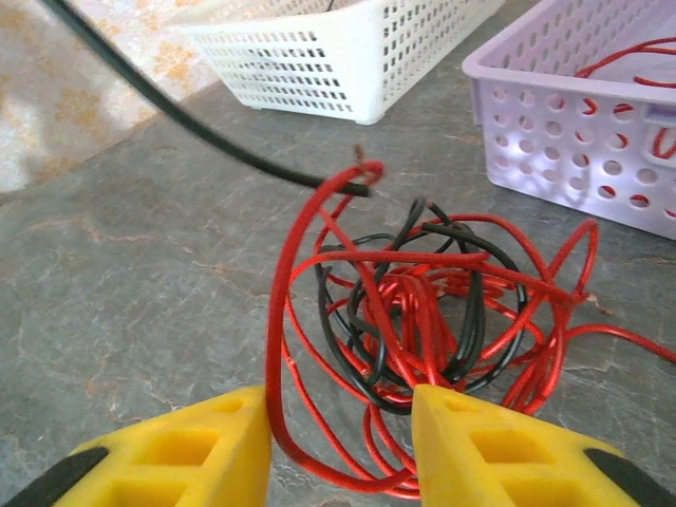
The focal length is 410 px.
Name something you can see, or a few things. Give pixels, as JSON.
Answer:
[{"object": "black strand", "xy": [211, 132]}]

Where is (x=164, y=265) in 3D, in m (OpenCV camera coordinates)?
(-0.131, 0.011, 0.303)

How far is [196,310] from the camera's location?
0.262 meters

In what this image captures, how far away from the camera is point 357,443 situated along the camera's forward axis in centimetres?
17.7

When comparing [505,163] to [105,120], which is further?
[105,120]

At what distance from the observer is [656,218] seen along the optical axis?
19.8 cm

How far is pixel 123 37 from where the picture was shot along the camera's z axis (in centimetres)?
53.6

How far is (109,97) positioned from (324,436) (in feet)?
1.863

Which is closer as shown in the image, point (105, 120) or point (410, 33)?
point (410, 33)

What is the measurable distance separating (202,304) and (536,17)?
26.7cm

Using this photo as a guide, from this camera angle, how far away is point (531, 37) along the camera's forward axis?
0.814ft

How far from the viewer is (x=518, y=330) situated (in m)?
0.149

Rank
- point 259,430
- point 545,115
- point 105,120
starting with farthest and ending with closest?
point 105,120 → point 545,115 → point 259,430

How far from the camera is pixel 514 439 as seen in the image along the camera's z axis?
70 mm

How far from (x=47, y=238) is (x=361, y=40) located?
0.334m

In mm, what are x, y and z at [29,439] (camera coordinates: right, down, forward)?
(-172, 104, 225)

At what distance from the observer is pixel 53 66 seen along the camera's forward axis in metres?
0.510

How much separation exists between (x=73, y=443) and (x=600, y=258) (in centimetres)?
29.0
